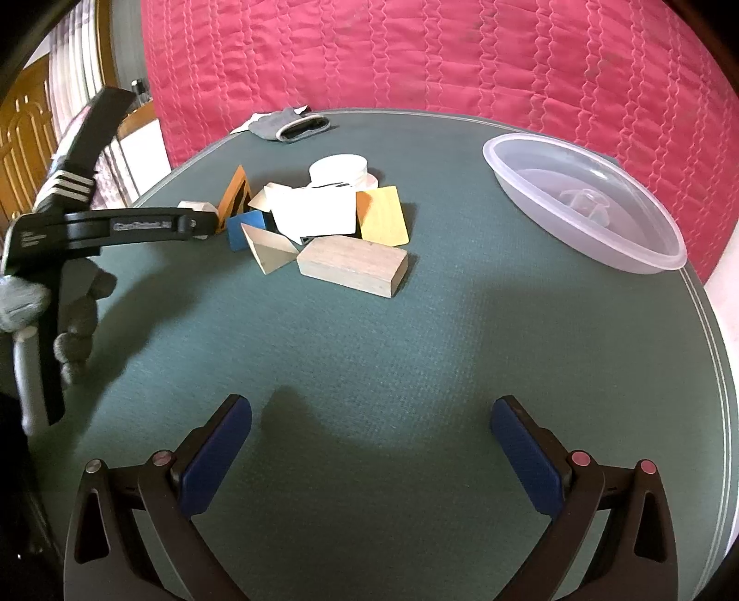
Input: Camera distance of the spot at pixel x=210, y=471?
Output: 6.8 cm
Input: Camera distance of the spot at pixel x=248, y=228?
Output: 16.4 cm
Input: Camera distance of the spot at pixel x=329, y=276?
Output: 16.1 cm
